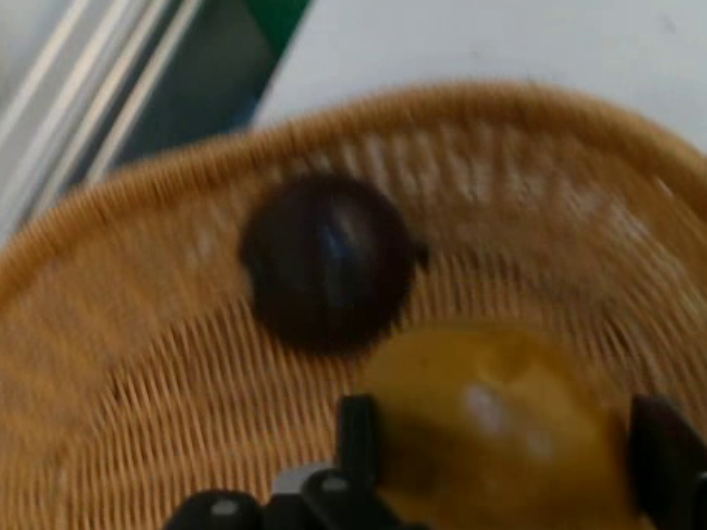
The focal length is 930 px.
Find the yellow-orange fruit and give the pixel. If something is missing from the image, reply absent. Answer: <507, 430>
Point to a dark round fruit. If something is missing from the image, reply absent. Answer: <326, 261>
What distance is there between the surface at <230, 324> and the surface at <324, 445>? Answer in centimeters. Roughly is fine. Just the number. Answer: 8
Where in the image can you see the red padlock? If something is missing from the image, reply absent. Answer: absent
